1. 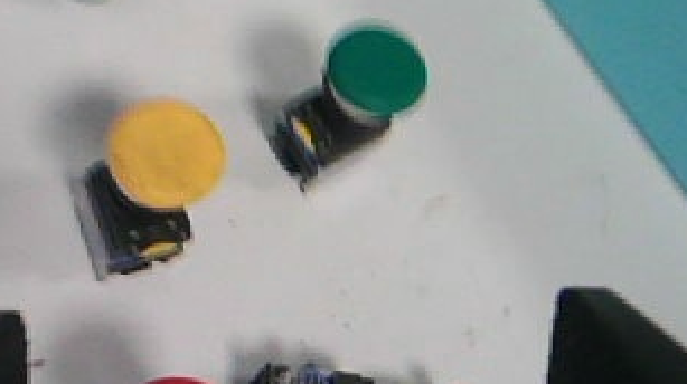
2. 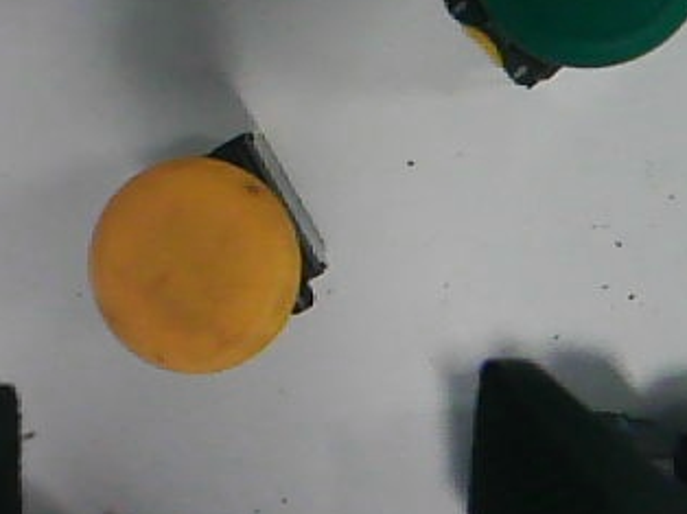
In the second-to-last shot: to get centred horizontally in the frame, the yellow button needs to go right.
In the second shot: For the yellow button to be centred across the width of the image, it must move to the right.
